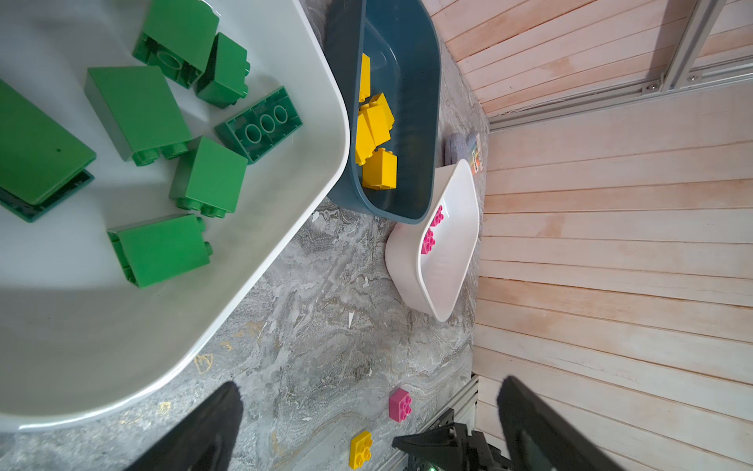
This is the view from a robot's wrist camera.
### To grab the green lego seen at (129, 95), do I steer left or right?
Left

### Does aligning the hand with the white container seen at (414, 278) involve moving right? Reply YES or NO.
YES

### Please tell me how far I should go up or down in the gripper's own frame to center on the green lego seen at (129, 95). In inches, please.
3.6 inches up

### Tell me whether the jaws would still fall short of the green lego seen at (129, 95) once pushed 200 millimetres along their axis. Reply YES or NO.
NO

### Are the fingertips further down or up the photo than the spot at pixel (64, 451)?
Up

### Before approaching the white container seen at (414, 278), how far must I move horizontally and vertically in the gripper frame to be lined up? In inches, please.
2.6 inches right, 4.3 inches down

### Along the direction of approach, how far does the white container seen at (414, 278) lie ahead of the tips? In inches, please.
9.0 inches

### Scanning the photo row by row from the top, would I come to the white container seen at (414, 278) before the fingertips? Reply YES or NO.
YES

